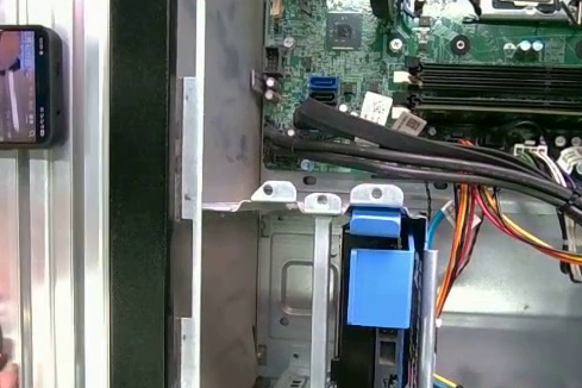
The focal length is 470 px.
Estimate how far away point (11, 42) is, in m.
0.304
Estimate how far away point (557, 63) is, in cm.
28.0
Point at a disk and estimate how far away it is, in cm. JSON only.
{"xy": [377, 283], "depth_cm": 15.7}
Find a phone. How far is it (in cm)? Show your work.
Location: (20, 86)
Edges: (22, 25), (22, 146)
Span in the image = 146 - 25 = 121 px
True span ≈ 7.8 cm
Depth = focal length * true span / span in the image = 470 * 7.8 / 121 = 30.3 cm
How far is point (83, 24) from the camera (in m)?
0.315
